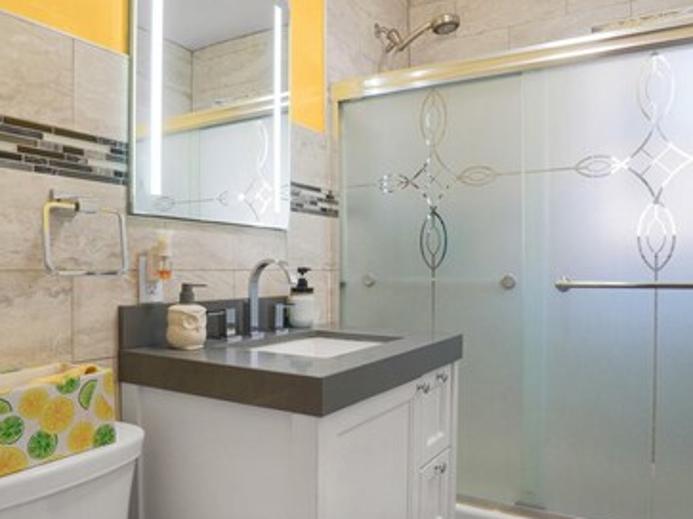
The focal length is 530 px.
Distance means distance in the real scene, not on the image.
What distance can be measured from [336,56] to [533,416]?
1.58 metres

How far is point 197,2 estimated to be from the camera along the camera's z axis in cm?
155

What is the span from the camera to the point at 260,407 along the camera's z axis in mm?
1053

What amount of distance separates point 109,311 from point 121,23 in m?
0.71

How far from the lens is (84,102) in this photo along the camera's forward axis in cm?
126

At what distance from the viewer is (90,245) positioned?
4.12ft

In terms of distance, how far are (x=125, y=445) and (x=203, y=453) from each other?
180mm

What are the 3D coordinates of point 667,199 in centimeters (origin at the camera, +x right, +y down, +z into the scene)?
(100, -19, 162)

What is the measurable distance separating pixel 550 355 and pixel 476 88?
994 millimetres

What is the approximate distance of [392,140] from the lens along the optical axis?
210cm

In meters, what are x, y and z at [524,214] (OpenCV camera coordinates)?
(0.63, -0.16, 1.85)

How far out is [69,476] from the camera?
0.93 m

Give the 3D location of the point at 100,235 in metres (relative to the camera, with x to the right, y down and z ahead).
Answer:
(-0.58, -0.06, 1.28)

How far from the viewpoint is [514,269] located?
1861 millimetres

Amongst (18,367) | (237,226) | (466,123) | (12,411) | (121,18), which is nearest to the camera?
(12,411)

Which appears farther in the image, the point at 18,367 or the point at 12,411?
the point at 18,367

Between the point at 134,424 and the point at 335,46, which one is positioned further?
the point at 335,46

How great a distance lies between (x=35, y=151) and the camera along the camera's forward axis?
45.5 inches

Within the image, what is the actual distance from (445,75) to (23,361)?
162cm

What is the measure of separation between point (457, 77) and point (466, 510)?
5.02ft

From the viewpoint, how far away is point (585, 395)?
172 centimetres

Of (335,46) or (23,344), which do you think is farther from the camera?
(335,46)

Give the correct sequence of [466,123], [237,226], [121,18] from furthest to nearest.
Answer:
[466,123] → [237,226] → [121,18]
